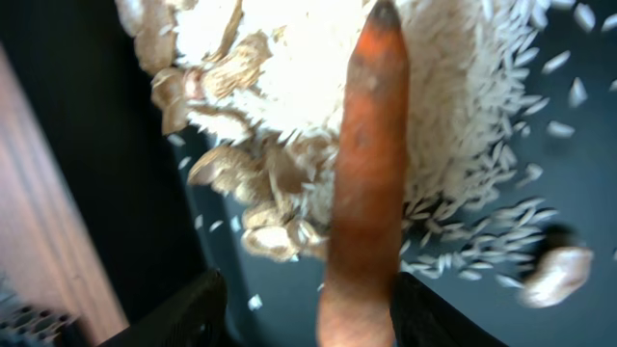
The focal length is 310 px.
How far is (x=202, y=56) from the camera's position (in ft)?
0.339

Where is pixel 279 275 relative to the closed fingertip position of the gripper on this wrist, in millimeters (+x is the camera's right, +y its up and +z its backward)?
(-13, -12, -46)

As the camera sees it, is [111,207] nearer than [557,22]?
No

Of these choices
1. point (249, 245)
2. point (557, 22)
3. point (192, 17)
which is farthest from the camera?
point (249, 245)

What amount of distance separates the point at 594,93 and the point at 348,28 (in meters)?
0.067

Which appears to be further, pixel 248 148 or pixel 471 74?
pixel 248 148

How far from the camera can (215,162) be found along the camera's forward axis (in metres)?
0.119

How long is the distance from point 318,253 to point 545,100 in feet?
0.283

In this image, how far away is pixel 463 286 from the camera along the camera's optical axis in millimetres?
115

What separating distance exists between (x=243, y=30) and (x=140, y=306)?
0.357ft

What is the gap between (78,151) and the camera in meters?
0.103

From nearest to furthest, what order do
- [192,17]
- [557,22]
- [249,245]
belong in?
[557,22], [192,17], [249,245]

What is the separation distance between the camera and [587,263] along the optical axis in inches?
3.70

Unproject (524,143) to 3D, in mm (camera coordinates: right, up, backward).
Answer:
(62, 9, -90)

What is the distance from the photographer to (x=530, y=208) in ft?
0.318

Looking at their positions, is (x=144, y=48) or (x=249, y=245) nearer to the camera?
(x=144, y=48)

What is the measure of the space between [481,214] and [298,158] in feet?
0.207

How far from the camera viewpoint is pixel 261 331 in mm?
160

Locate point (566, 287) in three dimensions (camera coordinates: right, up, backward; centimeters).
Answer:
(8.2, -3.6, -9.9)

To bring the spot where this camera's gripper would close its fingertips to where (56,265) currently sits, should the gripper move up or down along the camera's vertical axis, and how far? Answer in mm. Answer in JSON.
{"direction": "down", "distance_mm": 26}

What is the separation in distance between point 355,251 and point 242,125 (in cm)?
5.6

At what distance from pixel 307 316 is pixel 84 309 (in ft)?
0.554

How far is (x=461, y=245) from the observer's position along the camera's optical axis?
0.109m

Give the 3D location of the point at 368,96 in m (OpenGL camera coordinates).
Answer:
(0.015, 0.020, -0.079)

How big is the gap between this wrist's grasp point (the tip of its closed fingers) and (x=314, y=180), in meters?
0.033

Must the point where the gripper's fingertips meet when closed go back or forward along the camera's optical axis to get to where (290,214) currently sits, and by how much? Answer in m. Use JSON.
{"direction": "forward", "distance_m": 0.020}

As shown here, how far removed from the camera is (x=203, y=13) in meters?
0.098
